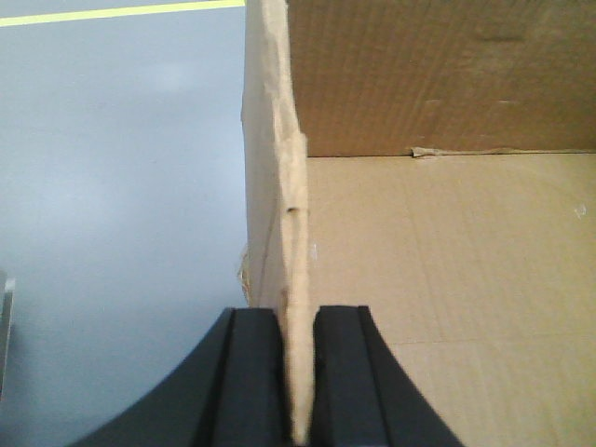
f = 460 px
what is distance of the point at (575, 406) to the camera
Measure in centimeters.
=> Estimated at 27.5 cm.
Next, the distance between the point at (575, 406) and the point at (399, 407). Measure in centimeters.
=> That's roughly 26.9 cm.
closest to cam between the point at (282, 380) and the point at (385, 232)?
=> The point at (282, 380) is the nearer one.
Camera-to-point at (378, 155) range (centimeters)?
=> It's 36.2 cm away.
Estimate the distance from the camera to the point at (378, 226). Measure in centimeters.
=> The depth is 33.1 cm.
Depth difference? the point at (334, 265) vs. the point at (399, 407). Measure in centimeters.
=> Estimated 24.2 cm.
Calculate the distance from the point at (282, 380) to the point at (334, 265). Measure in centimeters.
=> It comes to 23.0 cm.
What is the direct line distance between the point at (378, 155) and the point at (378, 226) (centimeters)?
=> I get 6.4 cm.
